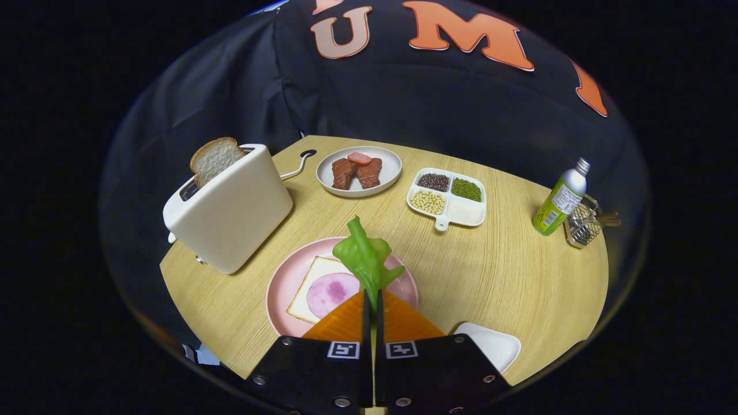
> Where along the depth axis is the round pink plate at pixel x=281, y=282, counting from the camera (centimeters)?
approximately 23.8 cm
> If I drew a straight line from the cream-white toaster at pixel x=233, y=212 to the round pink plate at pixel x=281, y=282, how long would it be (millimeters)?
approximately 140 mm
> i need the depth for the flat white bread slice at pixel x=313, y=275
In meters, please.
approximately 0.240 m
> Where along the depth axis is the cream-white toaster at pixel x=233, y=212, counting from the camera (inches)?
approximately 9.0 in
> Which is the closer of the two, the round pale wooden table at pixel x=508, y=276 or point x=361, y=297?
point x=361, y=297
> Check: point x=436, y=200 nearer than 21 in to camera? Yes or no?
yes
